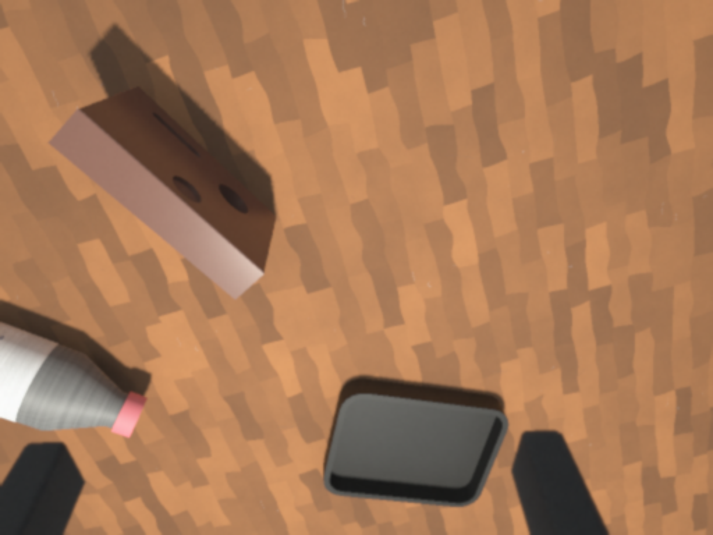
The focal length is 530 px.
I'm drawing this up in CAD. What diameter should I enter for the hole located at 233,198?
about 2.4 centimetres
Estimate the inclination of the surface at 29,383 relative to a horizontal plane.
about 38 deg
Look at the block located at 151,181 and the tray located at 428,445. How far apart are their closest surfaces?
about 14.2 centimetres
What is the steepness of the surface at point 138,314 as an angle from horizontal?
about 0 deg
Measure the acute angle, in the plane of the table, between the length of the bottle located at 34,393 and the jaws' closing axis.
about 29 deg
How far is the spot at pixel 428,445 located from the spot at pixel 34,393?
about 30.3 centimetres
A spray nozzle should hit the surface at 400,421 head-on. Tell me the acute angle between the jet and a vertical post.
about 0 deg
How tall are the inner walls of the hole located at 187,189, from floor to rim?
about 0.3 centimetres
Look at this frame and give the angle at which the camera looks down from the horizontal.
about 65 deg
